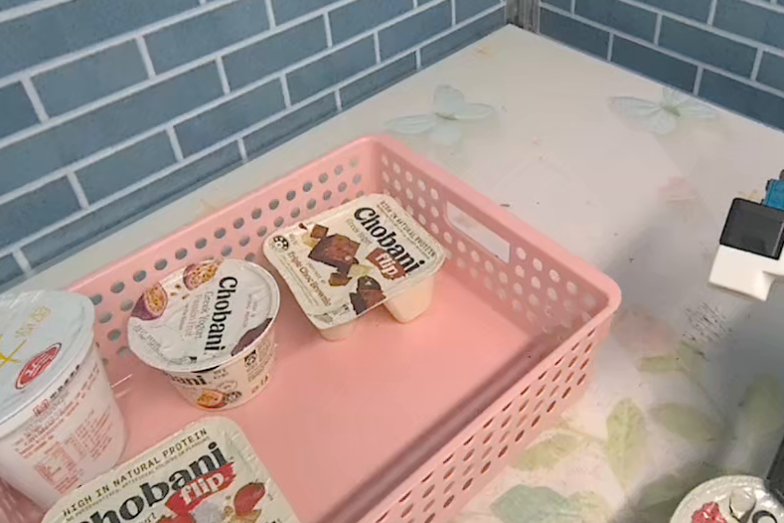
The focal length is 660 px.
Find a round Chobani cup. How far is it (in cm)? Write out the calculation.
Pixel: (199, 328)
Edges: (127, 326), (273, 338)
Size in pixels = sqrt((273 - 127)^2 + (338 - 326)^2) = 146 px
Real size ≈ 9.4 cm
Distance from the camera = focal length * real size / size in pixels = 660 * 9.4 / 146 = 42.5 cm
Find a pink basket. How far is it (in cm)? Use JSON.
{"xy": [384, 424], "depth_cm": 43.5}
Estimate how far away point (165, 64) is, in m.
0.579
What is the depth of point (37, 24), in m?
0.496
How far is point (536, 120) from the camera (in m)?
0.705
